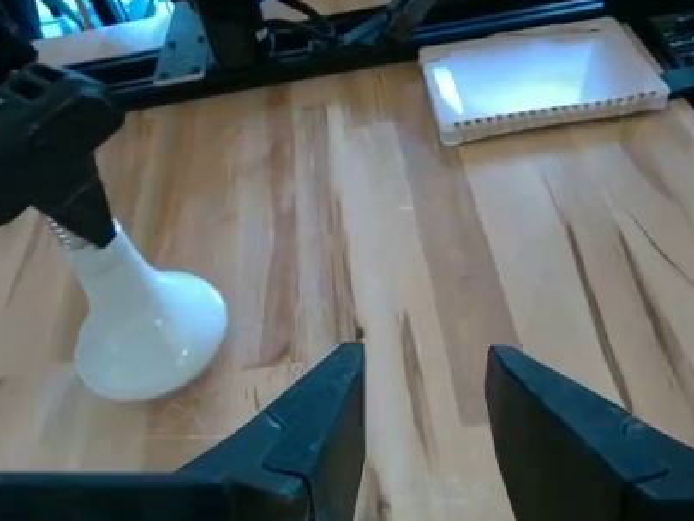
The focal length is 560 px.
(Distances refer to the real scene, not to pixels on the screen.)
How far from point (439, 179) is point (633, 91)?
6.55 inches

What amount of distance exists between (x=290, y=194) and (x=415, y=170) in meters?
0.098

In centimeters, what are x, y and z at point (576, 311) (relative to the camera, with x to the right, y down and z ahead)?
(13.8, 3.1, 32.9)

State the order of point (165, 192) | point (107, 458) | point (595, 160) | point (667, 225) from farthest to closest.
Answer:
point (165, 192) > point (595, 160) > point (667, 225) > point (107, 458)

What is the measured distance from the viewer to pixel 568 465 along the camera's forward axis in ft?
0.222

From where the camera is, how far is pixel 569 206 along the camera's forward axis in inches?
14.90

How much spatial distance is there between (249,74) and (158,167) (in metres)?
0.122

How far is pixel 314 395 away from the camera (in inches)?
3.19

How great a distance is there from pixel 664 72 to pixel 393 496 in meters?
0.388

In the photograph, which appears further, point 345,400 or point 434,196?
point 434,196

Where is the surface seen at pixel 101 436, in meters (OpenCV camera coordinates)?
(-0.146, 0.105, 0.331)

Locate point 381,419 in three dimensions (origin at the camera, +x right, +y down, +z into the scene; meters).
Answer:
(0.019, 0.089, 0.308)

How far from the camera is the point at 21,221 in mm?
467

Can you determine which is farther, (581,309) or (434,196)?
(434,196)

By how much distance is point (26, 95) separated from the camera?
20.2cm

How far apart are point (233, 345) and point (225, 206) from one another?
12.7cm

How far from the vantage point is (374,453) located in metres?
0.297

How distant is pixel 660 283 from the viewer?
33.0 cm

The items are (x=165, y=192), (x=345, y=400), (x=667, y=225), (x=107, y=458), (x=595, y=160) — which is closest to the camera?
(x=345, y=400)

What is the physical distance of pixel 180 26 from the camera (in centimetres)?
57.6

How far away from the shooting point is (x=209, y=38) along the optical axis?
1.652 feet

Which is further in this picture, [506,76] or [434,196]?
[506,76]

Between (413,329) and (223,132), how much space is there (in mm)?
265
